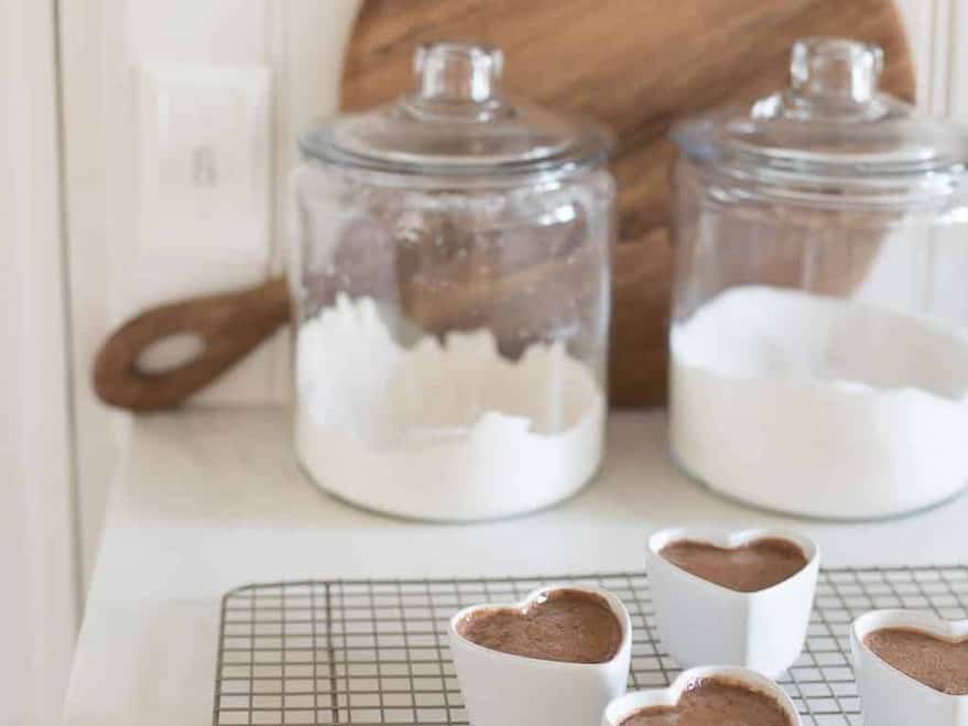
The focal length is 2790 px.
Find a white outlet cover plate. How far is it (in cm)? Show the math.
Pixel: (205, 159)
Edge pixels: (203, 66), (207, 253)
Size in pixels = √((207 - 203)² + (253 - 66)²) = 187 px
Real size ≈ 10.5 cm
Depth = focal length · real size / size in pixels = 2790 · 10.5 / 187 = 156.7 cm
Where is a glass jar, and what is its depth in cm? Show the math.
Pixel: (833, 296)
Edge pixels: (828, 515), (833, 42)
Size in pixels = √((833 - 828)² + (515 - 42)²) = 473 px
Real size ≈ 25.8 cm
Depth = focal length · real size / size in pixels = 2790 · 25.8 / 473 = 152.2 cm
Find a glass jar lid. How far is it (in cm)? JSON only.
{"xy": [830, 127], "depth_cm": 148.5}
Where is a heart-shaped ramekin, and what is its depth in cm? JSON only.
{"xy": [943, 721], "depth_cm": 119.7}
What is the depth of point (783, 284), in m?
1.579
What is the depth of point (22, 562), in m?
1.636
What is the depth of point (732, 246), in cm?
156.6
